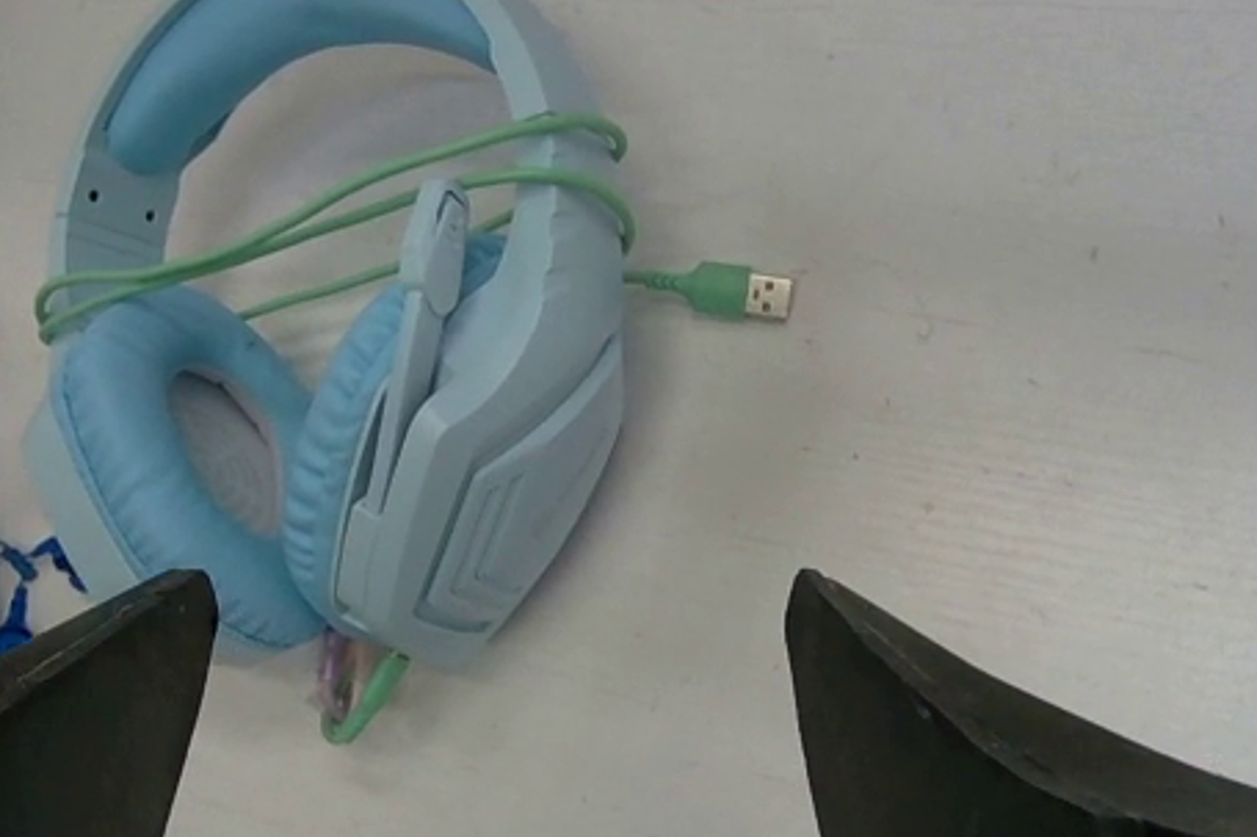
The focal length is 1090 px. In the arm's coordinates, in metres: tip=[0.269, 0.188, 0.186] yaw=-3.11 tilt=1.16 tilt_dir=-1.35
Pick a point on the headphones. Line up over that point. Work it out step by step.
Headphones: at (435, 473)
Where the gripper would land: (761, 676)
Gap right in the picture ≈ -0.057 m
Gap up in the picture ≈ 0.042 m
Picture right, in the arm's axes = (cos(yaw), sin(yaw)) = (cos(-3.11), sin(-3.11)) = (-1.000, -0.032)
Picture up, in the arm's axes = (-sin(yaw), cos(yaw)) = (0.032, -1.000)
Move = gap right · picture right + gap up · picture up = -0.057 · (-1.000, -0.032) + 0.042 · (0.032, -1.000) = (0.058, -0.040) m
New position = tip + move = (0.269, 0.188) + (0.058, -0.040) = (0.327, 0.148) m
Length of the move = √(0.058² + (-0.040)²) = 0.070 m
Lined up already (within 0.02 m)? 0.070 ≥ 0.02, so no
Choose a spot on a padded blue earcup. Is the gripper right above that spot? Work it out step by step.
Padded blue earcup: at (316, 482)
Where the gripper would land: (761, 676)
Gap right in the picture ≈ -0.090 m
Gap up in the picture ≈ 0.043 m
Picture right, in the arm's axes = (cos(yaw), sin(yaw)) = (cos(-3.11), sin(-3.11)) = (-1.000, -0.032)
Picture up, in the arm's axes = (-sin(yaw), cos(yaw)) = (0.032, -1.000)
Move = gap right · picture right + gap up · picture up = -0.090 · (-1.000, -0.032) + 0.043 · (0.032, -1.000) = (0.091, -0.040) m
New position = tip + move = (0.269, 0.188) + (0.091, -0.040) = (0.360, 0.148) m
Length of the move = √(0.091² + (-0.040)²) = 0.099 m
Lined up (within 0.02 m)? 0.099 ≥ 0.02, so no
